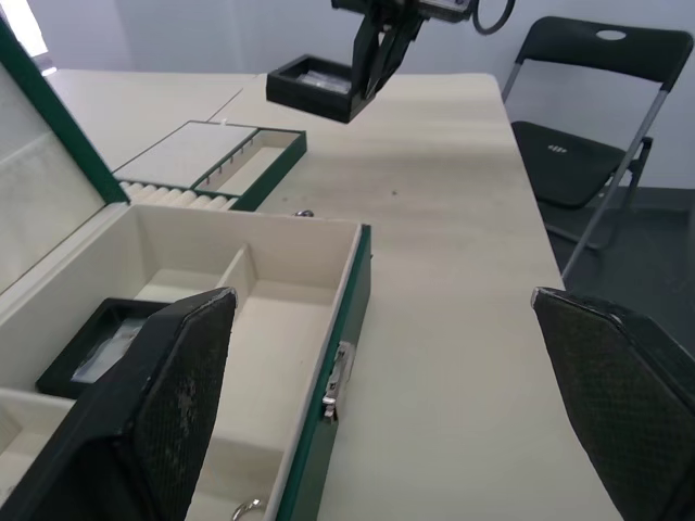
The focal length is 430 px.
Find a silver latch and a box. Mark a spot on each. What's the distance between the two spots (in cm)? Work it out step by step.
Silver latch: at (333, 396), depth ≈ 17.2 cm
Box: at (209, 165), depth ≈ 41.9 cm
Difference in the image plane ≈ 19.7 cm
Depth difference = 41.9 - 17.2 = 24.7 cm
Total distance = √(difference in the image plane² + depth difference²) = √(19.7² + 24.7²) = 31.6 cm
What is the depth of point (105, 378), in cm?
6.1
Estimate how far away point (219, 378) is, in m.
0.088
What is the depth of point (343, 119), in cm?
29.9
